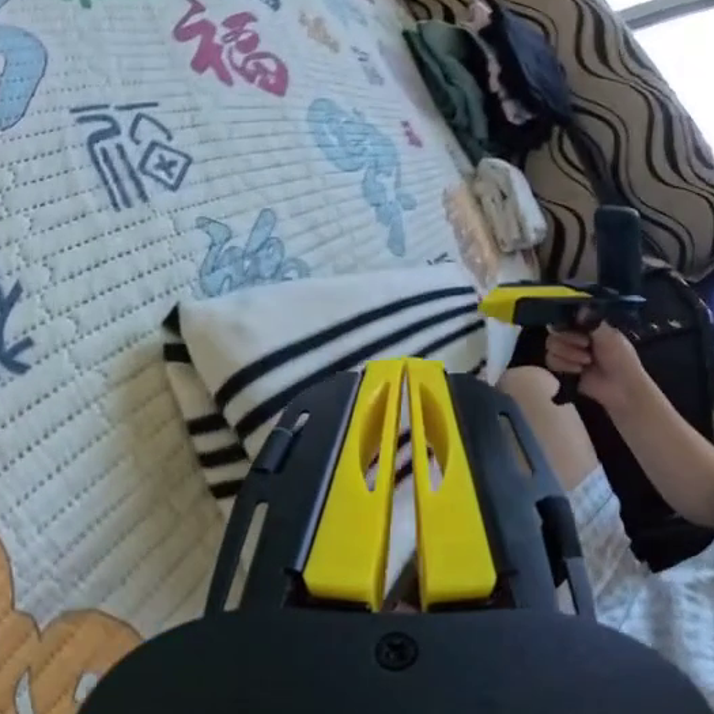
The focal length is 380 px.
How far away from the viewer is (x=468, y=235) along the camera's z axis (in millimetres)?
576

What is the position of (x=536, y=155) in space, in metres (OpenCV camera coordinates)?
(0.499, -0.577, 0.919)

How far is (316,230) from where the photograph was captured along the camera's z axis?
305 mm

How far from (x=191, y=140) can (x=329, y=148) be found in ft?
0.519

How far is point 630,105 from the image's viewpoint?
0.756 m

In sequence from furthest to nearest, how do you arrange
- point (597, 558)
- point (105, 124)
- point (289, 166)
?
point (597, 558) → point (289, 166) → point (105, 124)

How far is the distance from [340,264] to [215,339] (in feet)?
0.533

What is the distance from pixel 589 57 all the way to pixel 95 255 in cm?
126.6

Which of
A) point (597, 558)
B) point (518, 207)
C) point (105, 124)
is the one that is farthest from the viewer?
point (518, 207)

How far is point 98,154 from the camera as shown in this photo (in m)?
0.176

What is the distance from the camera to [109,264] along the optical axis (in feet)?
0.578

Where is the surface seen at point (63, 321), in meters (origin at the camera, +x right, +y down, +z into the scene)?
(-0.142, -0.016, 0.154)

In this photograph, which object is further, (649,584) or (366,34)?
(366,34)

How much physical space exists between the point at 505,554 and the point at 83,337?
19.4 cm

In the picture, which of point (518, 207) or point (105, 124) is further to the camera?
point (518, 207)

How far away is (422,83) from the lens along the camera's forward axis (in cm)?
67.1

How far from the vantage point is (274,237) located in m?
0.268

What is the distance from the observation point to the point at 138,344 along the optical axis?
0.183 meters

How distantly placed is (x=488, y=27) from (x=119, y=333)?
918 mm

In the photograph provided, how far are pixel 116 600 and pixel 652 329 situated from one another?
3.209 ft

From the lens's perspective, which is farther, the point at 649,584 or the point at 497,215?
the point at 497,215

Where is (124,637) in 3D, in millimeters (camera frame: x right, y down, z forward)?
(-113, 129, 133)

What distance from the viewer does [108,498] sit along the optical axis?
153mm
